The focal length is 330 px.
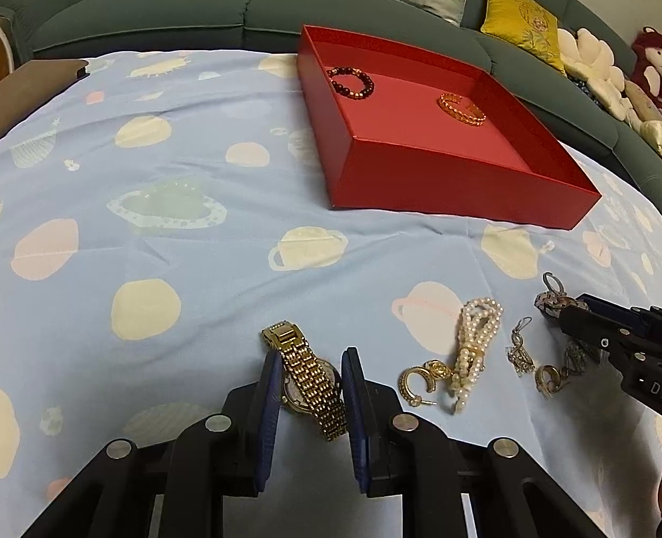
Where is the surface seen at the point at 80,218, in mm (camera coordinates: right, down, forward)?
(-143, -31, 149)

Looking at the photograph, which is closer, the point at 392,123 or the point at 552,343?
the point at 552,343

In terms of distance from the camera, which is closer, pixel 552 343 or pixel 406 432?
pixel 406 432

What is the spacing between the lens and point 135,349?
0.392 ft

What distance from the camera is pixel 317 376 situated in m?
0.12

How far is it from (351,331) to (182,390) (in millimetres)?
78

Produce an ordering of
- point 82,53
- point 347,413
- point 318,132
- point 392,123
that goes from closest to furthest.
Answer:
point 347,413, point 318,132, point 392,123, point 82,53

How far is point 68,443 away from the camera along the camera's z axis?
0.288 feet

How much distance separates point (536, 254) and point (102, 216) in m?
0.29

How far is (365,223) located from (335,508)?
147 millimetres

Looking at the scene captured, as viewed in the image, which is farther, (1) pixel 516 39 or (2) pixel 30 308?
(1) pixel 516 39

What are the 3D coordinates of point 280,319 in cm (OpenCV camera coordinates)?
(-2.2, 2.2, 14.5)

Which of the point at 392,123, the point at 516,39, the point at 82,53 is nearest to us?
the point at 392,123

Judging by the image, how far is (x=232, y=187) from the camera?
186 mm

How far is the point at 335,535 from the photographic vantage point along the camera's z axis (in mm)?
96

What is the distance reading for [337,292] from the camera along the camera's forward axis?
0.16 m

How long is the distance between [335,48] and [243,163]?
0.697 feet

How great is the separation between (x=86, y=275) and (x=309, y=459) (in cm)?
13.4

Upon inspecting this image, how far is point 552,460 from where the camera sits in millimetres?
127

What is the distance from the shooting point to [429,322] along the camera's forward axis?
16.1cm

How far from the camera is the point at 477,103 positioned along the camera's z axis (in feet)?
1.18

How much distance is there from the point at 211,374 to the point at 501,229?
0.21 metres

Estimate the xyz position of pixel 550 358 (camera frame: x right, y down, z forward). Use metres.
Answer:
(0.135, 0.053, 0.166)
